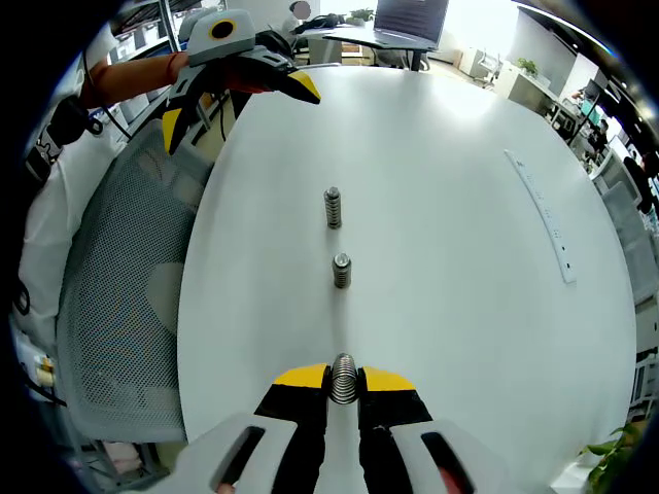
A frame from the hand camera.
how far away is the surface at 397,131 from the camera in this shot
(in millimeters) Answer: Depth: 322mm.
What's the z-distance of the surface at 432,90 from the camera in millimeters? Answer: 416mm, roughly.
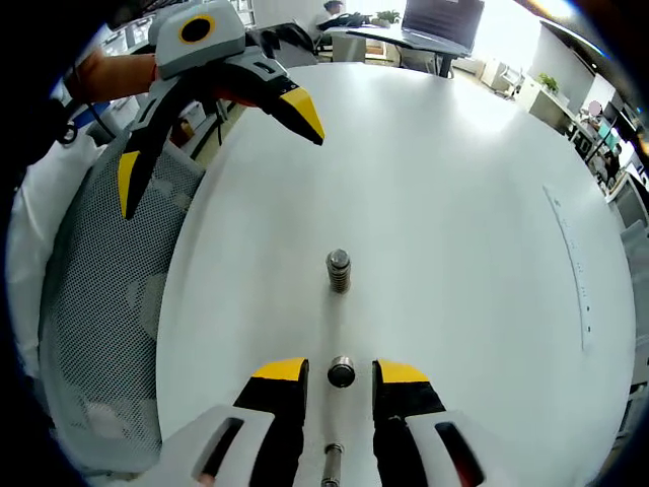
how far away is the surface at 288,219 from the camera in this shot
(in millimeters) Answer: Depth: 213mm.
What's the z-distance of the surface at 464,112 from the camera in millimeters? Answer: 310mm, roughly.
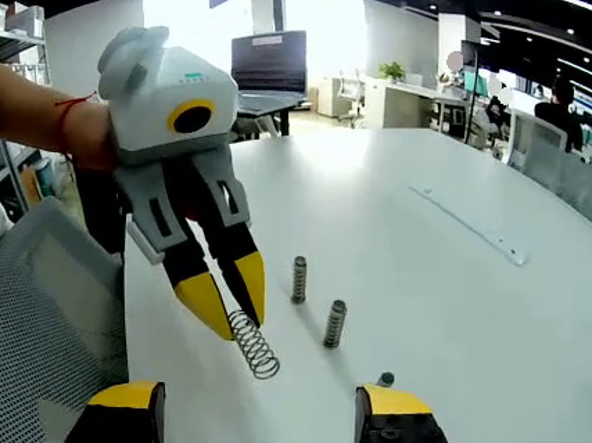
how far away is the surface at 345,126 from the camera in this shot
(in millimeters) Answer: Depth: 4216mm.
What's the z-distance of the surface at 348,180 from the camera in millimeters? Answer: 621mm, roughly.
